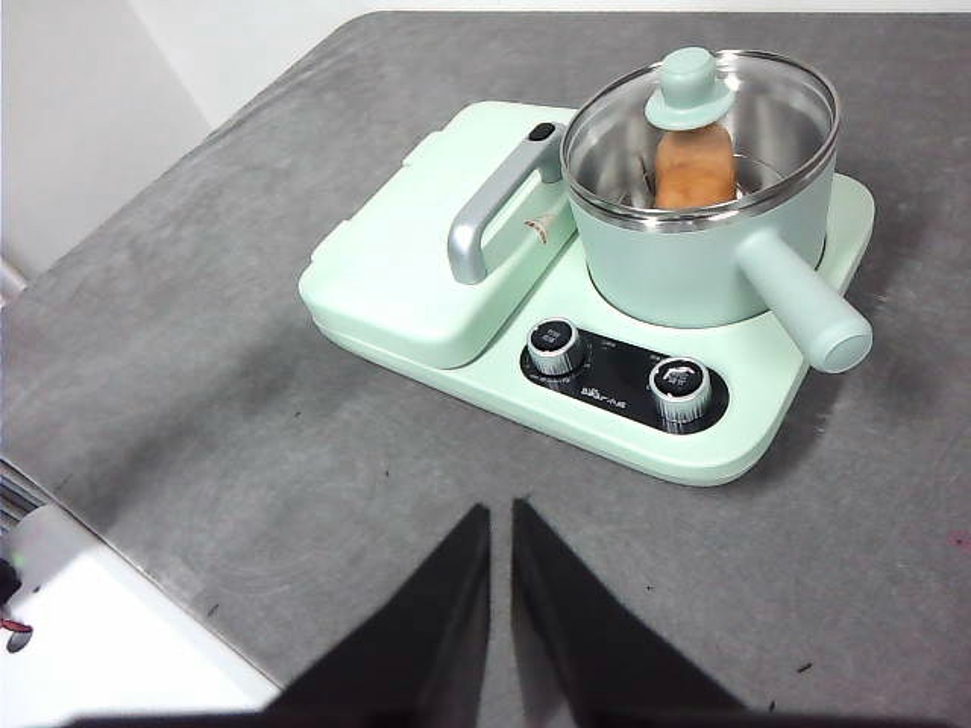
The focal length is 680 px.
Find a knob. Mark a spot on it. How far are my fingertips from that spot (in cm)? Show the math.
Where the fingertips would meet: pixel (503, 526), depth ≈ 12.3 cm
Knob: pixel (554, 345), depth ≈ 42.0 cm
Forward = object depth − fingertip depth = 42.0 − 12.3 = 29.7 cm
Right of the fingertips ≈ 3.4 cm
Down from the fingertips ≈ -4.0 cm
Distance = √(forward² + right² + down²) = √(29.7² + 3.4² + (-4.0)²) = 30.2 cm
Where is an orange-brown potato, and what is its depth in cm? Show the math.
Pixel: (692, 163)
Opposite edges: (656, 170), (733, 161)
Size in pixels = √((733 − 656)² + (170 − 161)²) = 78 px
True size ≈ 4.3 cm
Depth = focal length × true size / size in pixels = 680 × 4.3 / 78 = 37.5 cm
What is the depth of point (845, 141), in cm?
56.7
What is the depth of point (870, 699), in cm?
32.4
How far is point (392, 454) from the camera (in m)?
0.496
